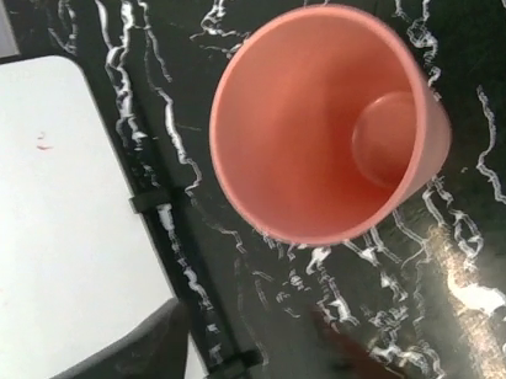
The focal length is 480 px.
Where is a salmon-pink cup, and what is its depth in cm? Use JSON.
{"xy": [331, 127], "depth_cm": 27.9}
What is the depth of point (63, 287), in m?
0.340
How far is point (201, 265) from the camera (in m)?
0.382
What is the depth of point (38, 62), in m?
0.369
